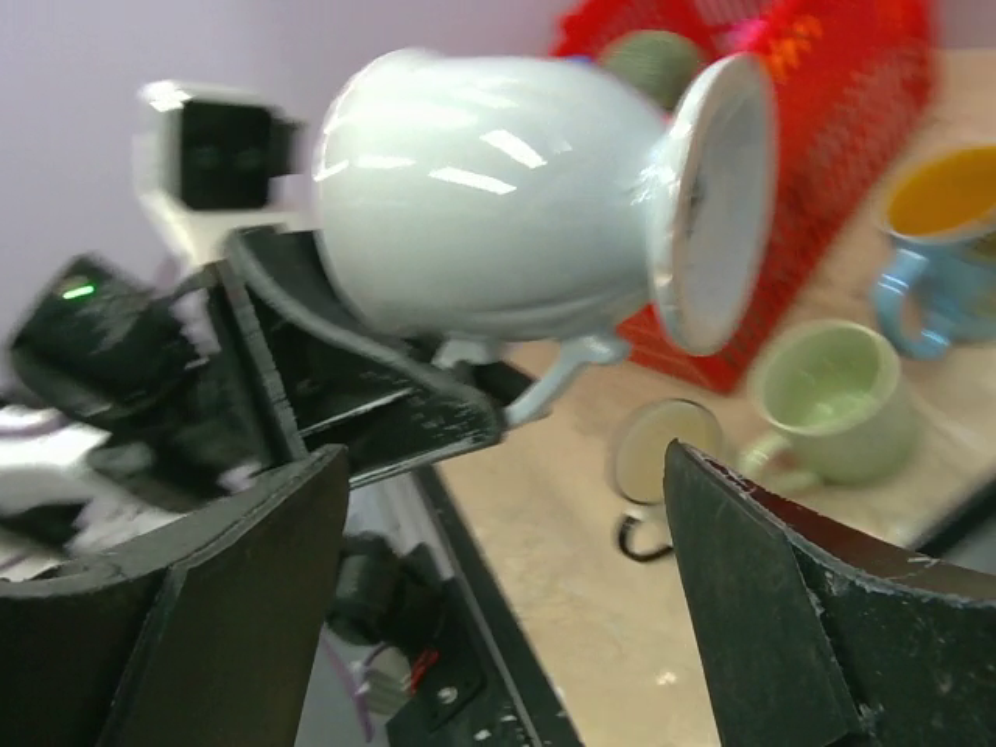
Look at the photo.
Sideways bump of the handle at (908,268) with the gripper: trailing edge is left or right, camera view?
left
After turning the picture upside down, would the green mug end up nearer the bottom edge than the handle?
no
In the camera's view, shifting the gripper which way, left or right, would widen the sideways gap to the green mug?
left
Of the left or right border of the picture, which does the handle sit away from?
left
